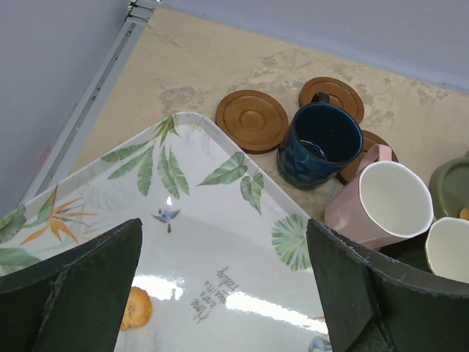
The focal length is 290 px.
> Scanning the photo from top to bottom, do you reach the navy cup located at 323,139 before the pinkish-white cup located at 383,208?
Yes
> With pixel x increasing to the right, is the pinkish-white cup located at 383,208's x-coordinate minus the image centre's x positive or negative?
Positive
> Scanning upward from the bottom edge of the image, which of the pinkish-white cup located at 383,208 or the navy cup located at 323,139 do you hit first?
The pinkish-white cup
